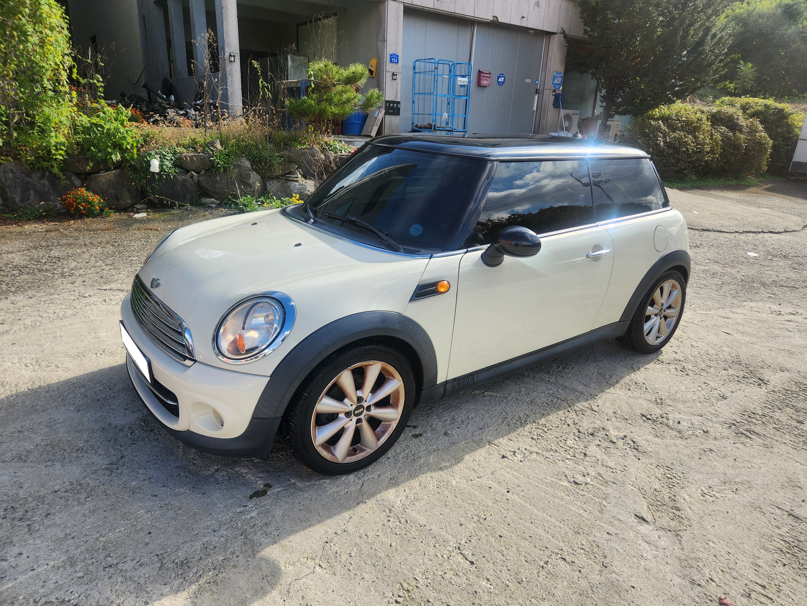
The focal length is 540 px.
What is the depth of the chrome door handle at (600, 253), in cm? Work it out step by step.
Edge pixels: (586, 256), (611, 249)
True size ≈ 14.7 cm
Apparent size = sqrt((611 - 586)^2 + (256 - 249)^2) = 26 px
Depth = focal length * true size / apparent size = 540 * 14.7 / 26 = 305.3 cm
